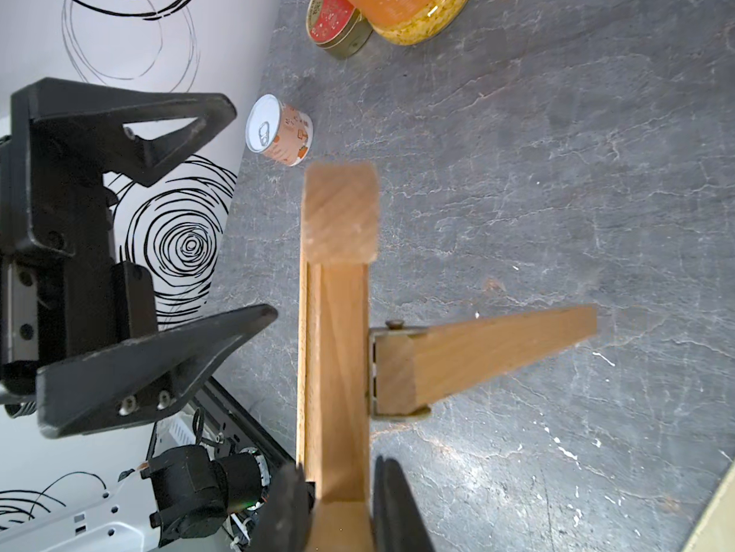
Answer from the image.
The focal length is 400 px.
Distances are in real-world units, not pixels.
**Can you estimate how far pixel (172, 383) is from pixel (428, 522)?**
about 0.316 meters

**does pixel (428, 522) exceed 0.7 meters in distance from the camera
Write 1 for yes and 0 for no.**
0

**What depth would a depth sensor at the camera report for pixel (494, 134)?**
about 0.384 meters

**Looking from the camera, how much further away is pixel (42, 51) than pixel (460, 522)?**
about 0.115 meters

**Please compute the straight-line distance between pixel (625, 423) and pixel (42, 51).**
about 0.748 meters

